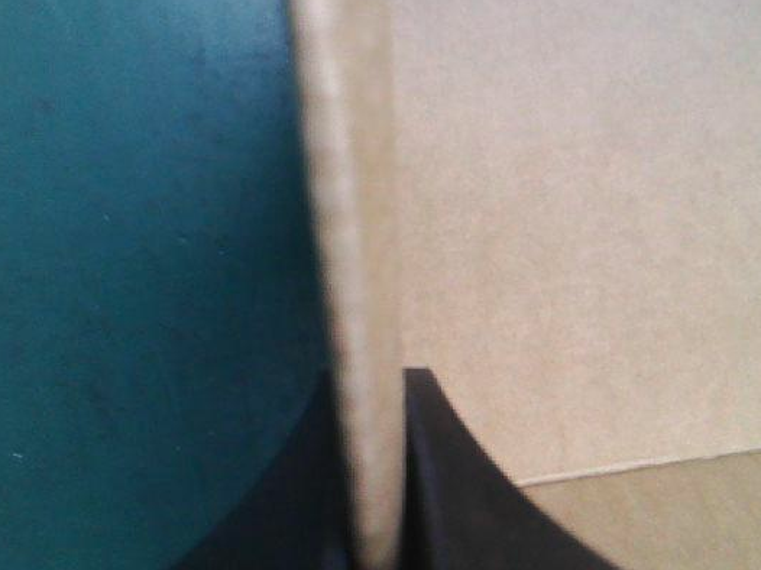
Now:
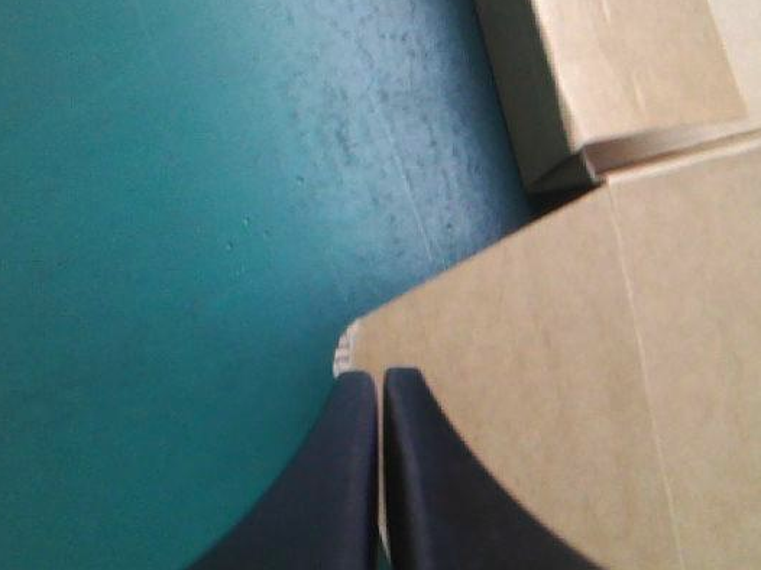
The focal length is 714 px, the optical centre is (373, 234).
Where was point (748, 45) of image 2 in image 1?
[729, 345]
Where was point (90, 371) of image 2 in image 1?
out of view
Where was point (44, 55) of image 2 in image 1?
out of view
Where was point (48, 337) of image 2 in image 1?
out of view
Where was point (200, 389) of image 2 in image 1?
out of view
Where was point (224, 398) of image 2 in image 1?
out of view
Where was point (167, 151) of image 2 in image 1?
out of view
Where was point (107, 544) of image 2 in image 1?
out of view
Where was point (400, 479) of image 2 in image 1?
on the gripper
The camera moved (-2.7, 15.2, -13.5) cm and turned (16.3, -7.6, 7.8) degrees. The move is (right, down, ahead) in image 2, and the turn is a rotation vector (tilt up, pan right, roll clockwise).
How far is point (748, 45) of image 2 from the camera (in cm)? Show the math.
In image 1: (729, 345)
Lens distortion: small
With the camera's turn undone = (729, 345) rotated by (-16.3, 7.6, -7.8) degrees = (924, 521)
Parallax in y = 521 - 45 = 476 px
Pixels from centre = 521 - 234 = 287 px
Depth = (focal length × move down - pixels from centre × move ahead) / parallax = (714 × 15.2 - 287 × (-13.5)) / 476 = (10852.8 - (-3874.5)) / 476 = 14727.3 / 476 = 30.9 cm
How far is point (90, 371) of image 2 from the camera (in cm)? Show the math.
In image 1: out of view, so can't triangulate
Depth by eye ≈ 31.0 cm
